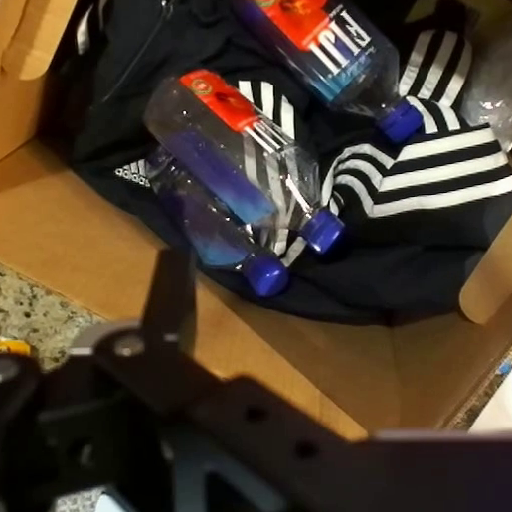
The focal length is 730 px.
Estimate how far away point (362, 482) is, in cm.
7.9
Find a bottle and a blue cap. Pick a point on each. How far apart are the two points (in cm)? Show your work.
Bottle: at (298, 13), depth ~ 52.1 cm
Blue cap: at (320, 232), depth ~ 54.1 cm
Difference across the image ~ 15.8 cm
Depth difference = 54.1 - 52.1 = 2.0 cm
Total distance = sqrt(difference across the image**2 + depth difference**2) = sqrt(15.8**2 + 2.0**2) = 15.9 cm
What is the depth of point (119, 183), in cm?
64.5
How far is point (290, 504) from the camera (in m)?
0.078
